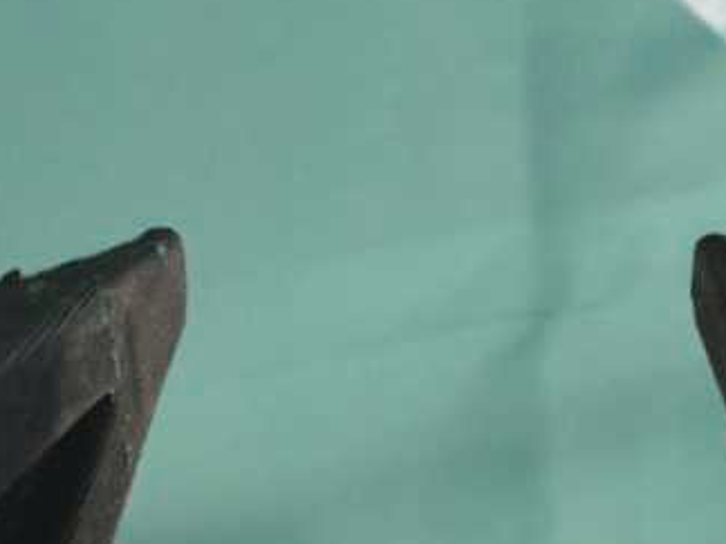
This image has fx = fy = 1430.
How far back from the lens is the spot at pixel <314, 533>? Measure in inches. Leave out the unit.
20.0
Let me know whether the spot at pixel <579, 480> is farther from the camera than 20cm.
Yes
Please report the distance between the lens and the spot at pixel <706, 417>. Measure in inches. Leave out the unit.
20.4
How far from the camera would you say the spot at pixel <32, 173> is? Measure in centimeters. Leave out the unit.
42.9
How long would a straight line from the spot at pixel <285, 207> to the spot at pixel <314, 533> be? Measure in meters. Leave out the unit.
0.128
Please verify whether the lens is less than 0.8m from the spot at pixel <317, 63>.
Yes
